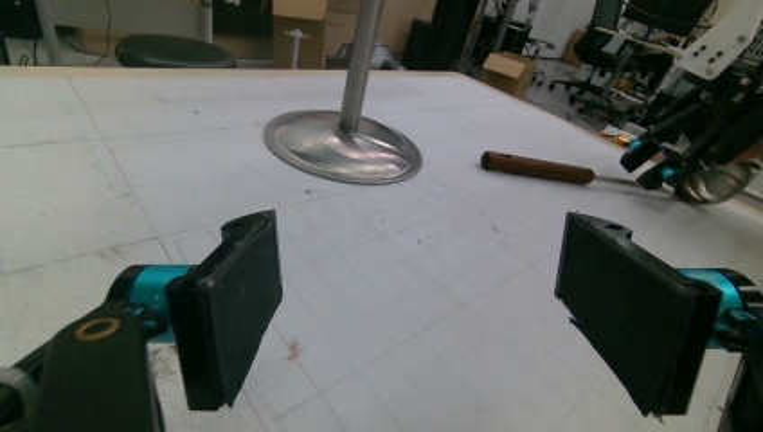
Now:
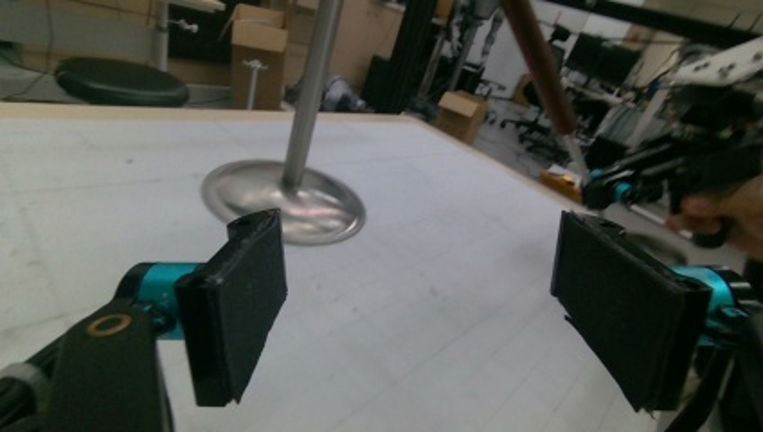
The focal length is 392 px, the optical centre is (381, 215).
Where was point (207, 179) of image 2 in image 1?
[268, 126]
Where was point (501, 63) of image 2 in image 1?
[550, 19]
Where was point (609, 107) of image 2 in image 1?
[672, 60]
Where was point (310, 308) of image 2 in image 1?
[376, 239]
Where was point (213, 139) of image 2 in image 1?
[269, 93]
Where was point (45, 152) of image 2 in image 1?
[123, 104]
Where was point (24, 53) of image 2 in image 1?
[85, 37]
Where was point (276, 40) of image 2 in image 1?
[315, 9]
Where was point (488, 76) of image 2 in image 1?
[536, 34]
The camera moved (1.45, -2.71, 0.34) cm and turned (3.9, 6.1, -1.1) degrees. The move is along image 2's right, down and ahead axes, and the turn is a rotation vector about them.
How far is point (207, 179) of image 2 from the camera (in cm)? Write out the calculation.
Same point in image 1: (268, 126)
Lens distortion: small
With the camera's turn undone = (268, 126) rotated by (-3.9, -6.1, 1.1) degrees = (225, 148)
Parallax in y = 148 - 179 = -31 px
Pixels from centre = 148 - 215 = -67 px
Depth = (focal length * move down - pixels from centre * move ahead) / parallax = (392 * (-2.71) - (-67) * 0.34) / (-31) = (-1062.32 - (-22.78)) / (-31) = -1039.54 / (-31) = 33.5 cm
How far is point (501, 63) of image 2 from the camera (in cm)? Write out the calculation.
Same point in image 1: (550, 19)
Lens distortion: small
With the camera's turn undone = (550, 19) rotated by (-3.9, -6.1, 1.1) degrees = (502, 61)
Parallax in y = 61 - 63 = -2 px, too small to triangulate
Depth by eye ~ 373.2 cm
